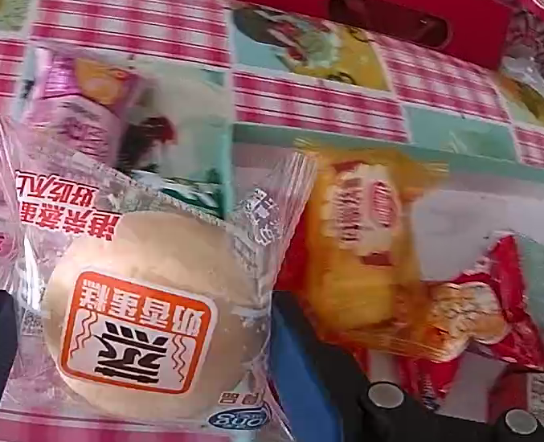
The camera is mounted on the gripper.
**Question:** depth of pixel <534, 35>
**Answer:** It's roughly 0.582 metres from the lens.

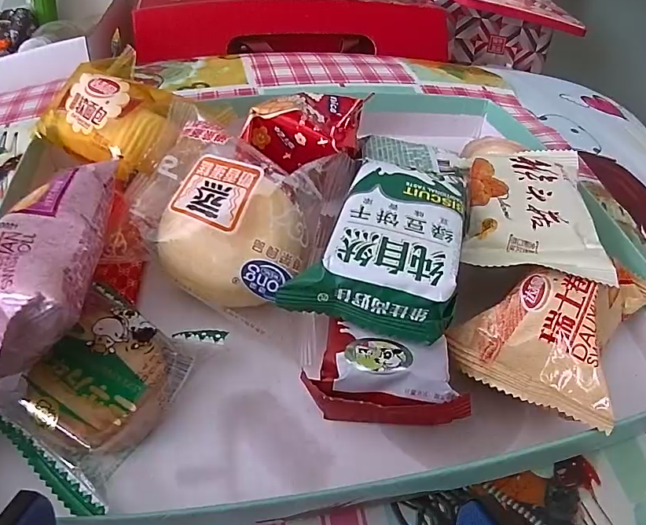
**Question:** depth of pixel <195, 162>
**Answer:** It's roughly 0.178 metres from the lens.

